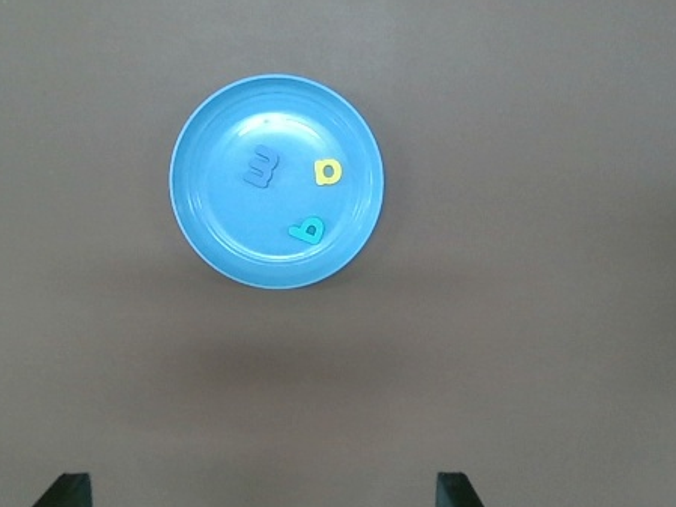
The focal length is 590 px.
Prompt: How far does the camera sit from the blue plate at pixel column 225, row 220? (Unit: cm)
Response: 55.8cm.

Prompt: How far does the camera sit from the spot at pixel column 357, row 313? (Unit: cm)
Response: 59.0cm.

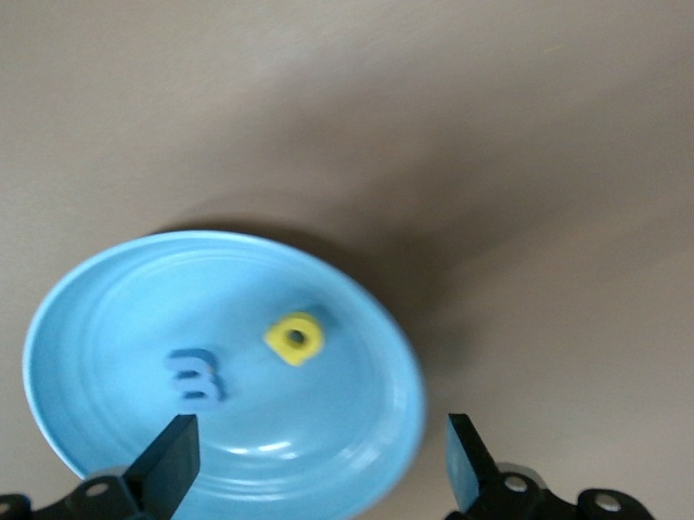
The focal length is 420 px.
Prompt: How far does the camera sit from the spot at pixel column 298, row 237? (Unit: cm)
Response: 20.1cm.

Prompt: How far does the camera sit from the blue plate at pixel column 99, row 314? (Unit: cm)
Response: 20.8cm.

